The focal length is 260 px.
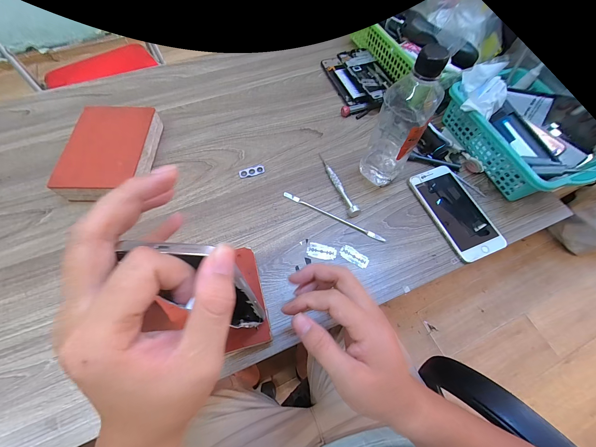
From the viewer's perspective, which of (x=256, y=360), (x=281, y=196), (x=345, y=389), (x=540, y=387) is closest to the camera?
(x=345, y=389)

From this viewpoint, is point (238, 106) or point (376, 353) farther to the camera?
point (238, 106)

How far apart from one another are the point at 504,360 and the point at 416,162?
3.278 ft

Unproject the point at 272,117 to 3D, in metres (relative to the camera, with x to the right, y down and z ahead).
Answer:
(-0.049, -0.199, 0.489)

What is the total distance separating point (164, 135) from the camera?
1.502 ft

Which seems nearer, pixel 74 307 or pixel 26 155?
pixel 74 307

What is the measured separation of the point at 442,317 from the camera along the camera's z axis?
1.048 meters

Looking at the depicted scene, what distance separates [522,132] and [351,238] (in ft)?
1.098

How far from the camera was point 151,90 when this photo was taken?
50.7cm

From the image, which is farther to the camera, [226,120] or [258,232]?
[226,120]

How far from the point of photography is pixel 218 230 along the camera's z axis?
0.387 m

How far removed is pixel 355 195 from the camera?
422 mm

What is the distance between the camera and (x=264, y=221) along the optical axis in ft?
1.296

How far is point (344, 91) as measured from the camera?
0.515 meters

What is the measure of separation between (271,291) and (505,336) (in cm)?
114.5

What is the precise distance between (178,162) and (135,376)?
0.376m

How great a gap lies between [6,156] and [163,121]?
0.825 ft

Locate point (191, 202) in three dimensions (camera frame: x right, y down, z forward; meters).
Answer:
(-0.166, -0.032, 0.407)

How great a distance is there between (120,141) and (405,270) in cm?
46.9

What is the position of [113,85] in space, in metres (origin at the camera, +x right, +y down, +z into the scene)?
(-0.363, -0.271, 0.512)

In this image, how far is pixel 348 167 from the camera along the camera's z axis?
44.5 cm

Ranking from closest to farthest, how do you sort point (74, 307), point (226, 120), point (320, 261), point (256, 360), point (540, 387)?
point (74, 307)
point (256, 360)
point (320, 261)
point (226, 120)
point (540, 387)

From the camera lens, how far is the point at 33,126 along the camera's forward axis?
0.458m
